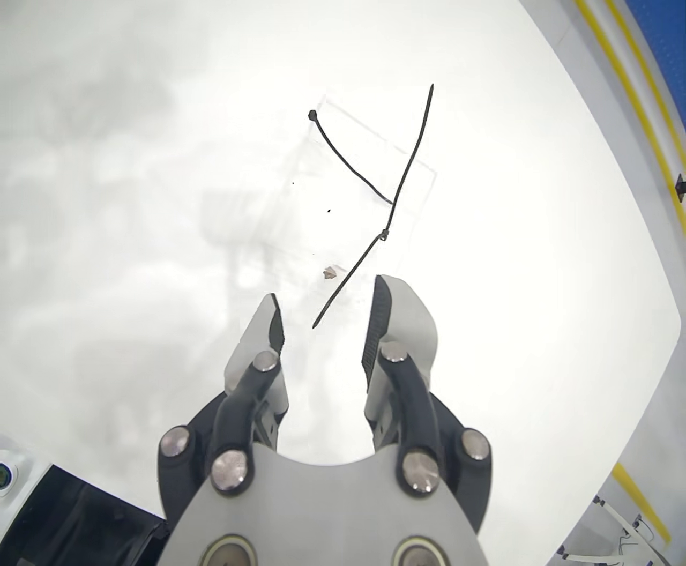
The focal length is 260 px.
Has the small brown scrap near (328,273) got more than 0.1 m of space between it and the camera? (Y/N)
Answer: Y
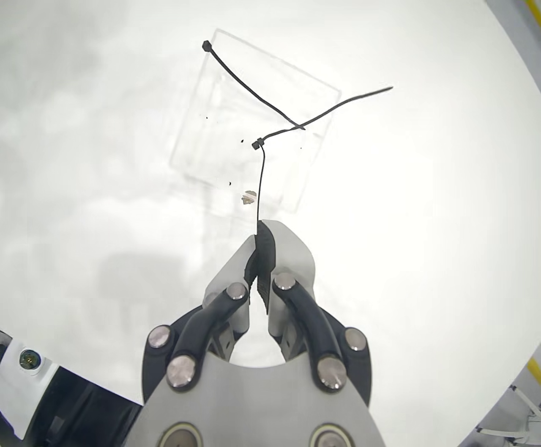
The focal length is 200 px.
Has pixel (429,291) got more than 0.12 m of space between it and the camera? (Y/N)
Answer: Y
